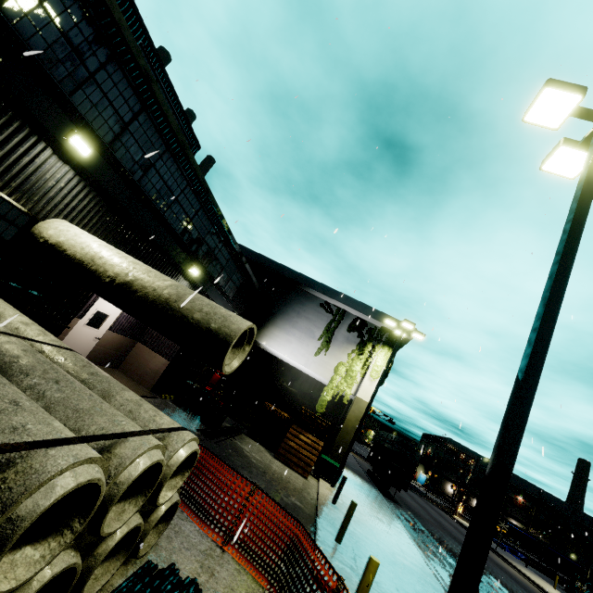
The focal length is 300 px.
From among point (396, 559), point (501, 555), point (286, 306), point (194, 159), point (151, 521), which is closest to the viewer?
point (151, 521)

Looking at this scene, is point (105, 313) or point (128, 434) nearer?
point (128, 434)

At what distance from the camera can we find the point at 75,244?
622 cm

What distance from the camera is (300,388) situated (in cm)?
2362

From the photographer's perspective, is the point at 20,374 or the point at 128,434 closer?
the point at 128,434

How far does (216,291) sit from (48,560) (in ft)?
41.6

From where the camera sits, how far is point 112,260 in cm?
602

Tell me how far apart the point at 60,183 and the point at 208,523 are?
8023mm

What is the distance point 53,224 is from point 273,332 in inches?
624

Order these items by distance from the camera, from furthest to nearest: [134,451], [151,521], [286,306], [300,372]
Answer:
[300,372] > [286,306] > [151,521] > [134,451]

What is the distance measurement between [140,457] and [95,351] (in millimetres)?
11125

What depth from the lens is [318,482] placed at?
50.9 feet

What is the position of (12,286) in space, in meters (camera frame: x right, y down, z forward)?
(-6.31, -0.22, 6.59)

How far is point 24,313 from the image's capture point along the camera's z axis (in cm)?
702

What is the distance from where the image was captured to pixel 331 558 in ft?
25.2

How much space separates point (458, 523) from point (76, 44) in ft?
178

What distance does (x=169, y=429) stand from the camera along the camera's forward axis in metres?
4.12

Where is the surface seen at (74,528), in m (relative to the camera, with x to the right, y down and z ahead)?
(-1.96, 2.05, 2.61)

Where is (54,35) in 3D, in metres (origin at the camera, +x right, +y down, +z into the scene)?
(-4.48, -4.83, 5.49)

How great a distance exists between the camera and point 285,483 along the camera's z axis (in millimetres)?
12211

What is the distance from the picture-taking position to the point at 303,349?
20.7 m

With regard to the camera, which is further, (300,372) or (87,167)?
(300,372)

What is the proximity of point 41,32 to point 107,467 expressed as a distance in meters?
7.38
